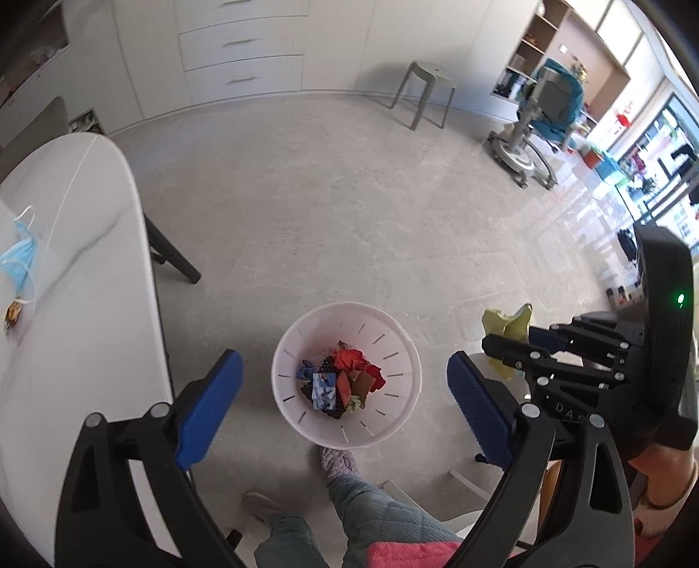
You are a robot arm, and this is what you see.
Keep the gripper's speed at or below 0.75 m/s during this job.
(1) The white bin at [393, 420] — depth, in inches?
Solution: 17
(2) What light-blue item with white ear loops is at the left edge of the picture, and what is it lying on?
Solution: A light-blue face mask is lying on the white table.
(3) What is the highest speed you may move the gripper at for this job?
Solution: The highest gripper speed allowed is 0.75 m/s.
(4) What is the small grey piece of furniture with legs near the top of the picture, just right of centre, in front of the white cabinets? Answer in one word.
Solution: Stool
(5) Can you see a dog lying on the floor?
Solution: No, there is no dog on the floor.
